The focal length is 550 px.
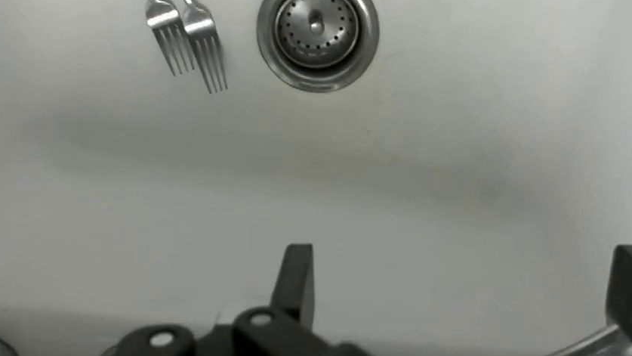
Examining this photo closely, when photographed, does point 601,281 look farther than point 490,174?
No

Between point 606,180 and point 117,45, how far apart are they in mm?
463

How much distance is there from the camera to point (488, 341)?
0.43 meters

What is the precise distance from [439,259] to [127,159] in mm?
319

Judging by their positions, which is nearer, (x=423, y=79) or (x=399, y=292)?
(x=399, y=292)

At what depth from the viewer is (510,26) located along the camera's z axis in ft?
1.70

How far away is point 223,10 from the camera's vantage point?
51.3cm

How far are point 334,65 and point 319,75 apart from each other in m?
0.02

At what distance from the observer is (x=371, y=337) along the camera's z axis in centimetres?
42.1

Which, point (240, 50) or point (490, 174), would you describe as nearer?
point (240, 50)

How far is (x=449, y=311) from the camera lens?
0.45 m

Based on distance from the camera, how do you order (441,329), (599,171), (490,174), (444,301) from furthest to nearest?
1. (490,174)
2. (599,171)
3. (444,301)
4. (441,329)

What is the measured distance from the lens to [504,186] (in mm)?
573

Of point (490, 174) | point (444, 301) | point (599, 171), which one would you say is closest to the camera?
point (444, 301)

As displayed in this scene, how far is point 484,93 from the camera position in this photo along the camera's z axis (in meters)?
0.54

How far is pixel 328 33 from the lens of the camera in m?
0.53

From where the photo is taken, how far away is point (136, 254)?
0.48 metres

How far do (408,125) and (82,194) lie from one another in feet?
1.05

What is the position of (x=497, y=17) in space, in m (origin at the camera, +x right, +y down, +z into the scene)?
(0.172, -0.152, 0.516)

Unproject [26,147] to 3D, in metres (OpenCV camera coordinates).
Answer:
(-0.260, -0.027, 0.523)

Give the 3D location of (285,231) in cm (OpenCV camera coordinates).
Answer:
(-3.0, 5.5, 56.7)

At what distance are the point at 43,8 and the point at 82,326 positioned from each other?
0.896ft

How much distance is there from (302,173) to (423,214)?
0.14m
